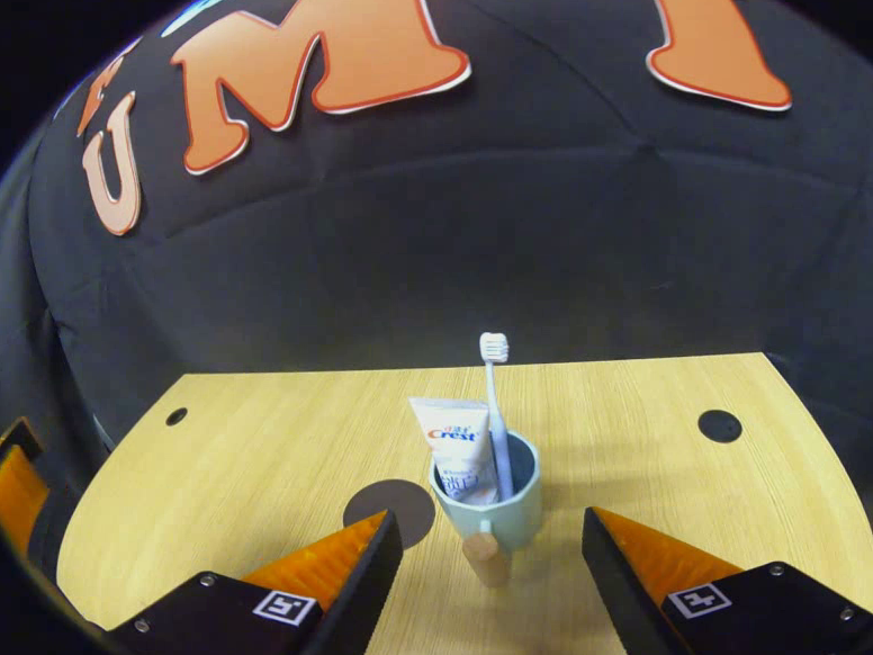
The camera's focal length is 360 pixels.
Along the viewing direction, how far away is the light wooden desk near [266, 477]?
1. 13 cm
2. 22 cm
3. 37 cm
3

The white toothpaste tube — how wide is it in reality?
1. 8 cm
2. 16 cm
3. 35 cm
4. 4 cm
4

In terms of depth, which comes first from the camera: the dark round coaster or the white toothpaste tube?
1. the dark round coaster
2. the white toothpaste tube
2

Distance, the pale teal cup near [502, 518] to the light wooden desk?
1. 16 cm
2. 47 cm
3. 23 cm
4. 32 cm
4

